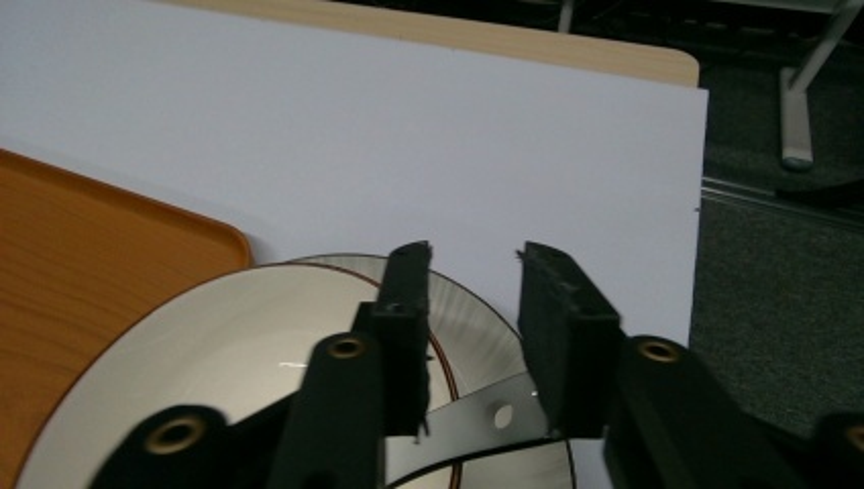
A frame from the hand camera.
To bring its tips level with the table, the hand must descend 99 millimetres.
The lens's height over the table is 191 millimetres.
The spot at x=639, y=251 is 0 millimetres above the table.
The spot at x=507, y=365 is 17 millimetres above the table.
